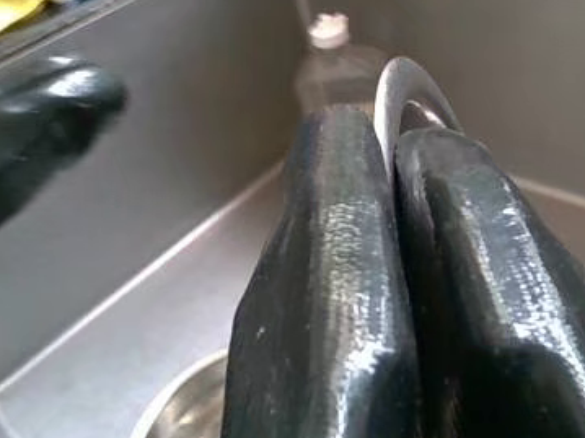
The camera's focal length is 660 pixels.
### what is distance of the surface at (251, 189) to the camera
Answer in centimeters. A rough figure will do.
64 cm.

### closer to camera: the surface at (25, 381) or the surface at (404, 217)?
The surface at (404, 217).

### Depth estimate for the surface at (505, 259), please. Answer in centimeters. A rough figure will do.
6 cm.

